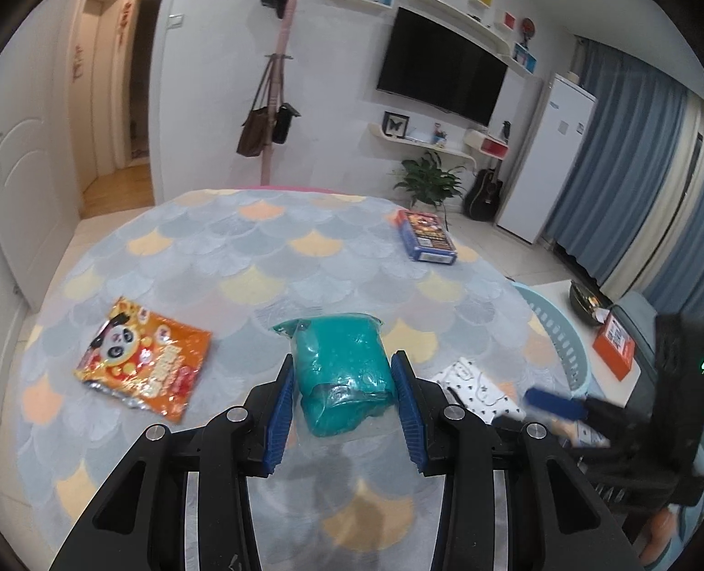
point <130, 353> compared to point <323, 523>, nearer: point <323, 523>
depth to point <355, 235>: 0.34 m
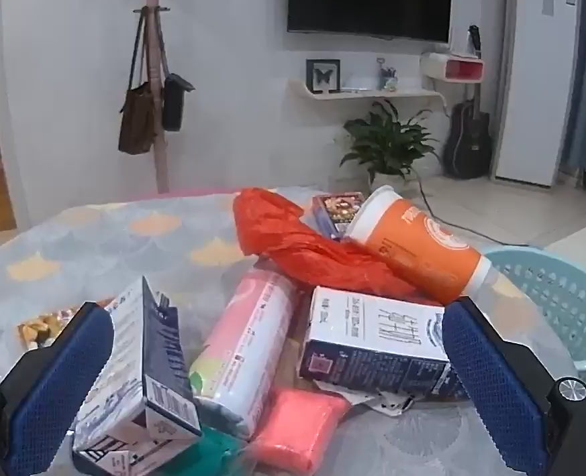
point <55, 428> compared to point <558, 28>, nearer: point <55, 428>
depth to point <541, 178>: 2.46 m
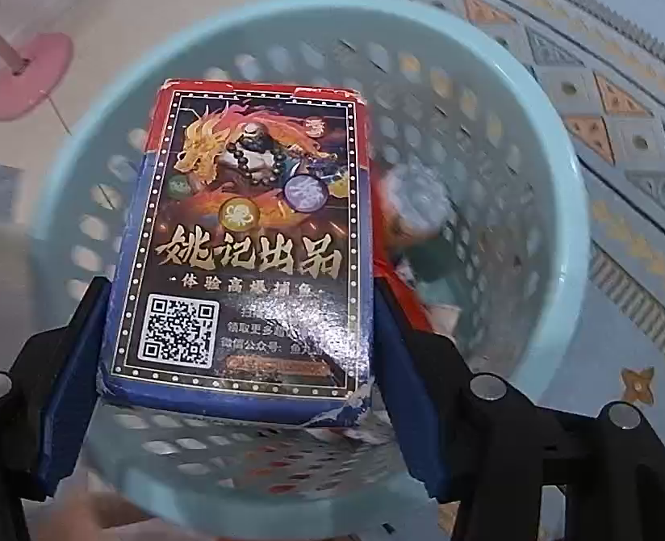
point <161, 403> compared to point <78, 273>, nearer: point <161, 403>
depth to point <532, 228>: 0.21 m
